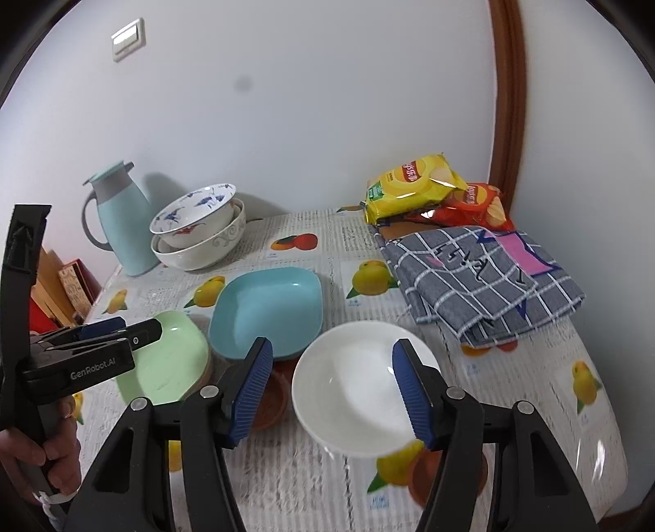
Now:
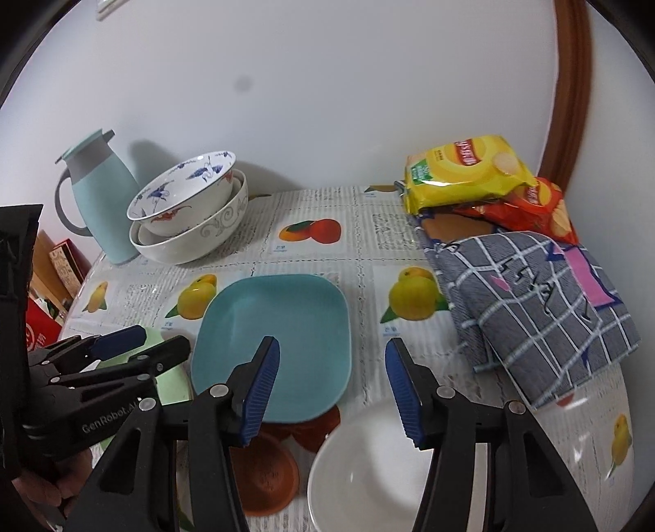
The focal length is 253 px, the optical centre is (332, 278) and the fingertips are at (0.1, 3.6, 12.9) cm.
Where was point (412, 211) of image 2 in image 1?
[371, 222]
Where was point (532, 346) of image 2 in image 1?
[463, 302]
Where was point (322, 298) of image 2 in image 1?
[303, 282]
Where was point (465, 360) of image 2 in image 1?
[412, 318]
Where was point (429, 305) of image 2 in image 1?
[383, 284]
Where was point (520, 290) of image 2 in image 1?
[453, 266]
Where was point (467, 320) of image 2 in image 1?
[408, 288]
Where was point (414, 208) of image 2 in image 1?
[372, 219]
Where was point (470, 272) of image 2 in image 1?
[407, 254]
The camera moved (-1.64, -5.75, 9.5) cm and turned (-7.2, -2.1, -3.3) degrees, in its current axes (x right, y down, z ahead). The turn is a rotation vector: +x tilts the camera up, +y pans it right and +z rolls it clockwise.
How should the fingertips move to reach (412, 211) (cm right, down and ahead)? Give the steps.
Same point in image 1: (371, 222)
Lens distortion: too large to triangulate
Estimated depth ≈ 31.7 cm
Right of the camera ≈ 10.6 cm
Down from the camera ≈ -9.0 cm
From the fingertips = (right, down, depth) − fingertips = (10.6, -9.0, 31.7) − (0.1, 3.6, 12.9) = (10.5, -12.6, 18.8) cm
Would the fingertips close on that exact spot? no
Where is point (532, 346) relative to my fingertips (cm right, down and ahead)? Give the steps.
Same point in image 1: (463, 302)
Lens distortion: too large to triangulate
Estimated depth ≈ 14.2 cm
Right of the camera ≈ 15.1 cm
Down from the camera ≈ 5.1 cm
From the fingertips = (right, down, depth) − fingertips = (15.1, 5.1, 14.2) − (0.1, 3.6, 12.9) = (15.0, 1.5, 1.3) cm
Would the fingertips close on that exact spot? no
